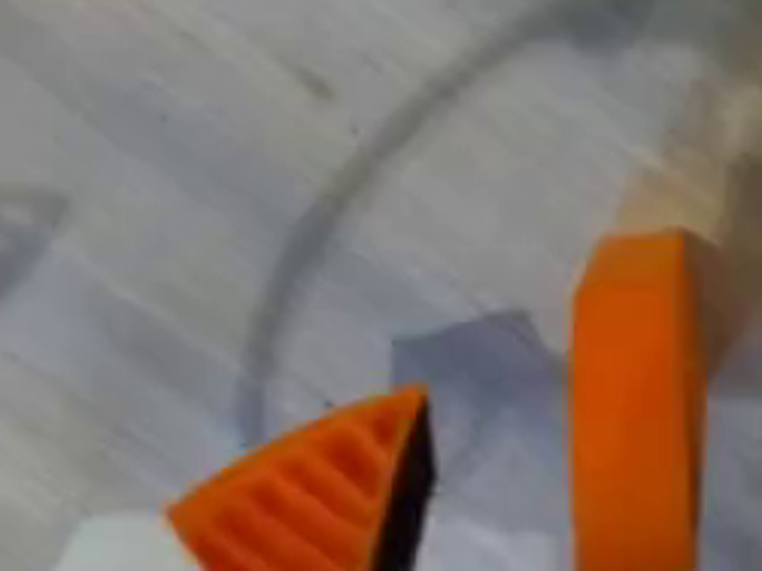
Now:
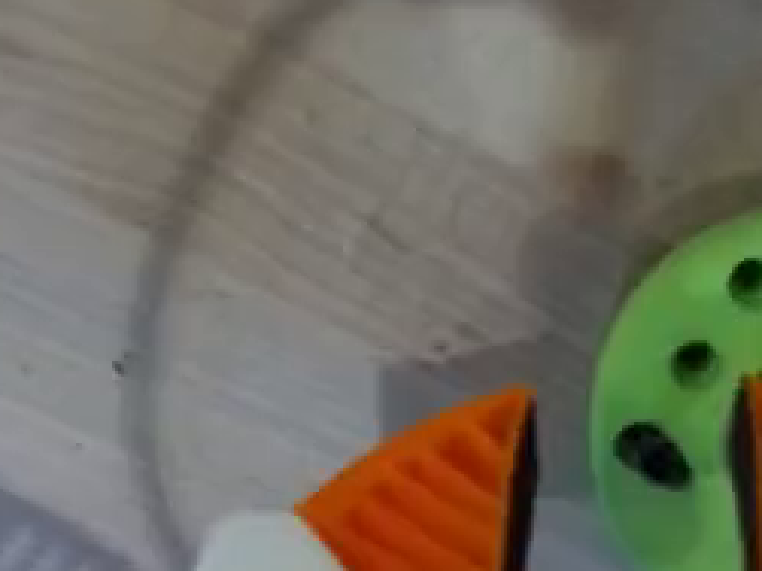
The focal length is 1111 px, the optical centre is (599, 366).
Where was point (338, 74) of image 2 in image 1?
out of view
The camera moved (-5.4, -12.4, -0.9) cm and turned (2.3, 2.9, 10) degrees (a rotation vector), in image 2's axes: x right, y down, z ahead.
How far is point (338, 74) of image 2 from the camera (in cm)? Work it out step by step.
Same point in image 1: out of view, so can't triangulate
Depth: about 21.3 cm
